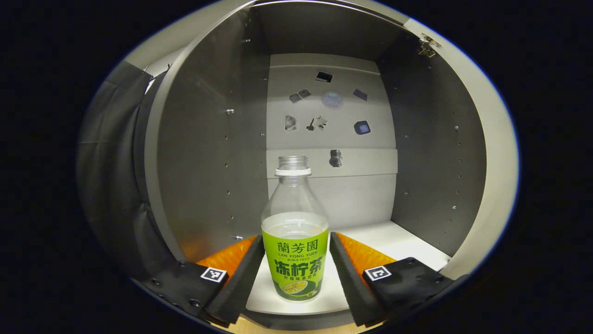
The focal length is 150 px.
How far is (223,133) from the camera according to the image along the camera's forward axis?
147 mm

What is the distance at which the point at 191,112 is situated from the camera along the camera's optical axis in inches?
3.49

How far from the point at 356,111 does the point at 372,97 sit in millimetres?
84

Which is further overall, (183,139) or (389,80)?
(389,80)

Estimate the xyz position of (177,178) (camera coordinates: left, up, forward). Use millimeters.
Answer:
(82, -8, 79)

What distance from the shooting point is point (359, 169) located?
33.5 centimetres

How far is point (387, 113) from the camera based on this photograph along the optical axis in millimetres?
336

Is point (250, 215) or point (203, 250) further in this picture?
point (250, 215)

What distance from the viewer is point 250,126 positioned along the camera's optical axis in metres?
0.239

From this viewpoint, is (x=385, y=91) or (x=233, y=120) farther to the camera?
(x=385, y=91)

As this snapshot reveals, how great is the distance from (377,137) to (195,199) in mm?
400

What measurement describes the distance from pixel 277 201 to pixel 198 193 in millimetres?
68

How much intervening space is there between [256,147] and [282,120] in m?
0.128

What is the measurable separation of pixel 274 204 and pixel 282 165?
3.8 centimetres

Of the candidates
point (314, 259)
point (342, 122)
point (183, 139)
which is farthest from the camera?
point (342, 122)

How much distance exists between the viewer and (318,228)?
0.108m

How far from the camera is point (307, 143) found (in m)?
0.345

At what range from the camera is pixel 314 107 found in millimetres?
346

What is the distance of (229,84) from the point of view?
0.145 metres

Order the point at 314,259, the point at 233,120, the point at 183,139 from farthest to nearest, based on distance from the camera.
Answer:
1. the point at 233,120
2. the point at 314,259
3. the point at 183,139

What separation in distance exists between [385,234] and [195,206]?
371 millimetres

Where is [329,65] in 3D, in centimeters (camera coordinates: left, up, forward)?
(-10.6, 35.7, 33.9)

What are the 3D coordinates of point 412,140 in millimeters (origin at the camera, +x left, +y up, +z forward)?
(-277, 76, 264)
